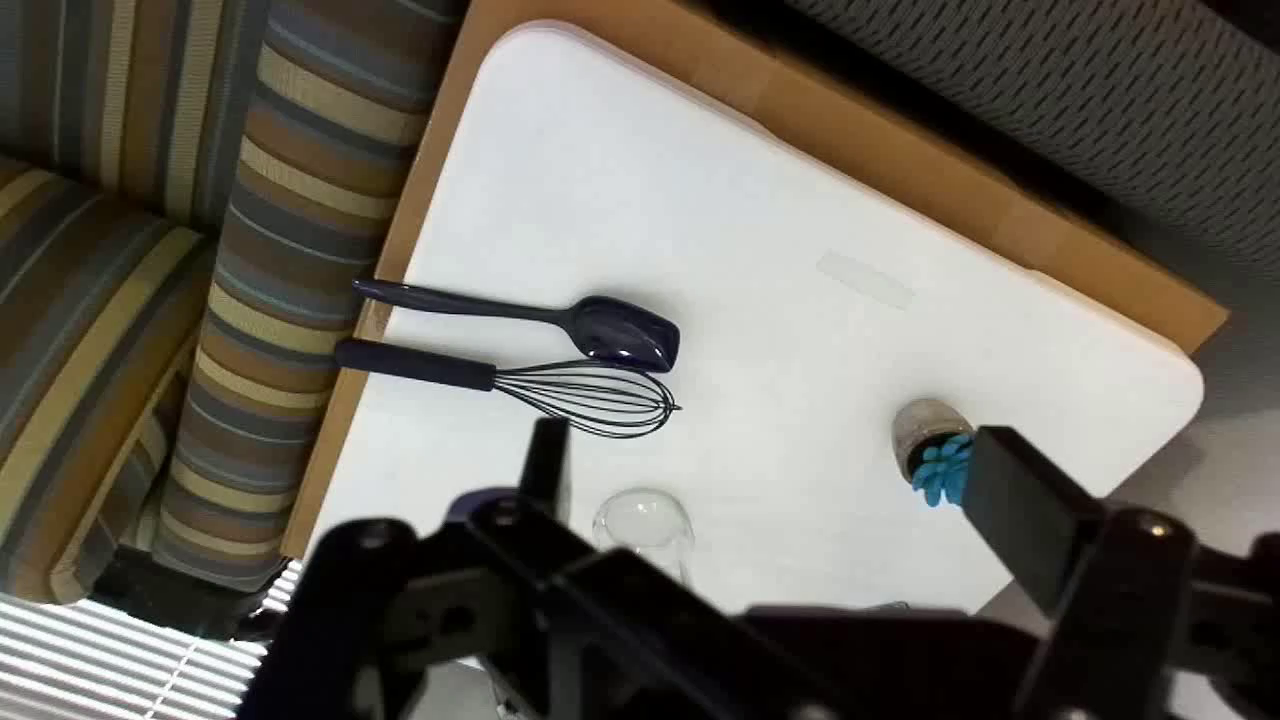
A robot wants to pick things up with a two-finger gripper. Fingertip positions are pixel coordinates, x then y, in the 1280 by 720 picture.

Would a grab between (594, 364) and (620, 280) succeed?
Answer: Yes

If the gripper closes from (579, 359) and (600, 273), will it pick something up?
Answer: Yes

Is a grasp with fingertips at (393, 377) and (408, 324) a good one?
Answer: Yes

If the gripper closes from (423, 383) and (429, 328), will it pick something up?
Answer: Yes

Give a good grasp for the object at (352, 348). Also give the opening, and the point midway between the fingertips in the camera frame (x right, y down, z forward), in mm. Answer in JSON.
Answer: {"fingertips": [[417, 317], [423, 388]], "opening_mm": 65, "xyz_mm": [-172, -7, 568]}

